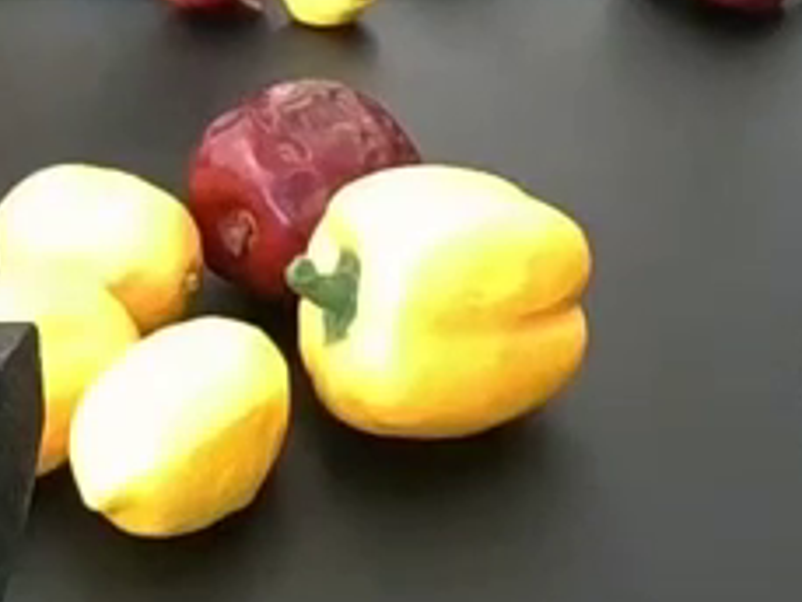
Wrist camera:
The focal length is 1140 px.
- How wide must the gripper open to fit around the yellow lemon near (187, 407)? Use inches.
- 2.4 in.
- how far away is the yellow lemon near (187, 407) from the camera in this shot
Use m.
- 0.289 m.
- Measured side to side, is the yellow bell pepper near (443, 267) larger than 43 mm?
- Yes.
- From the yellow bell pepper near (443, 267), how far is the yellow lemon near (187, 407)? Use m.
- 0.076 m.
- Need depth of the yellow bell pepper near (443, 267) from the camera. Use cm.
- 30.3 cm.
